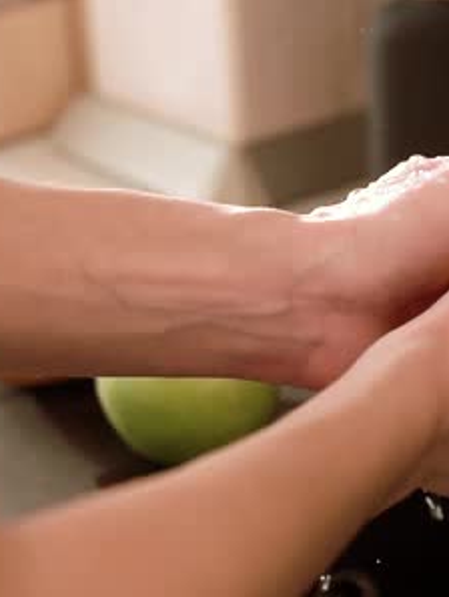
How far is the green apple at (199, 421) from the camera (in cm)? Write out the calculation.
Edge pixels: (98, 403), (280, 403)
True size ≈ 6.8 cm
Size in the image = 280 - 98 = 182 px
Focal length ≈ 2510 px
Distance = focal length × true size / size in the image = 2510 × 6.8 / 182 = 93.8 cm
